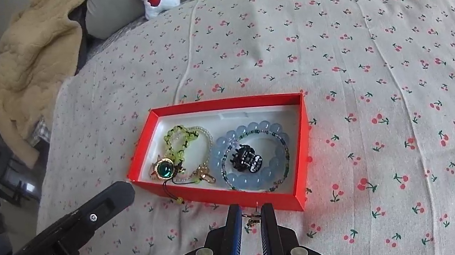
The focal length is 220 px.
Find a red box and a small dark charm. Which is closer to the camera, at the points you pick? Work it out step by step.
Red box: pixel (293, 202), depth ~ 16.7 cm
Small dark charm: pixel (245, 159), depth ~ 18.9 cm
Comparison: 16.7 < 18.9
Closer to the camera: red box
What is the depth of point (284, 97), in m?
0.193
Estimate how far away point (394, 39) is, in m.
0.245
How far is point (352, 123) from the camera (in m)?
0.214
